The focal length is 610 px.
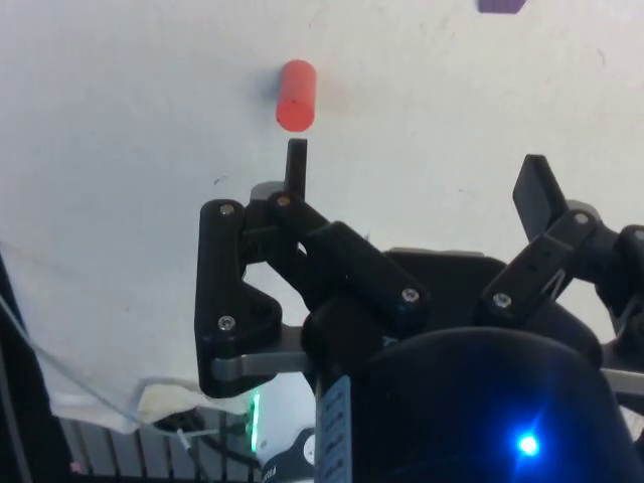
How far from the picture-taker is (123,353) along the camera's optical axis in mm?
742

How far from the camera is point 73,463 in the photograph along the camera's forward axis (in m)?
0.94

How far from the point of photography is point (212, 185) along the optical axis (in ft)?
1.88

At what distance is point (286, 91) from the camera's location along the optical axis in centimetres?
45.6

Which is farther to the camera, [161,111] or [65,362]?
[65,362]

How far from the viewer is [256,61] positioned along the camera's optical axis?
491mm

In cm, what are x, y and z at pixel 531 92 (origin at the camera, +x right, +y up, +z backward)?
(17.1, 13.2, -50.6)

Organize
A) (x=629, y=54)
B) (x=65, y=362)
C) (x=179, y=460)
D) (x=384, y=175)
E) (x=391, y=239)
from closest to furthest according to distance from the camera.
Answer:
(x=629, y=54) → (x=384, y=175) → (x=391, y=239) → (x=65, y=362) → (x=179, y=460)

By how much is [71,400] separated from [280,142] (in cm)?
48.9

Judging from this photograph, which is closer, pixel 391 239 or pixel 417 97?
pixel 417 97

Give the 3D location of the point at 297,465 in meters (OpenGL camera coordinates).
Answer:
(-0.037, -0.298, -0.859)

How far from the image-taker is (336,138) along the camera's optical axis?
0.54m

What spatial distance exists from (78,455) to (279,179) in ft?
1.99

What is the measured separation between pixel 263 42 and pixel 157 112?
11.2cm

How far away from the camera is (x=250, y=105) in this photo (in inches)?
20.34

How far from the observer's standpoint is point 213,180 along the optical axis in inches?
22.44

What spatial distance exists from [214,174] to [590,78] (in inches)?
12.98

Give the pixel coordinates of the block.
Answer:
(500,5)
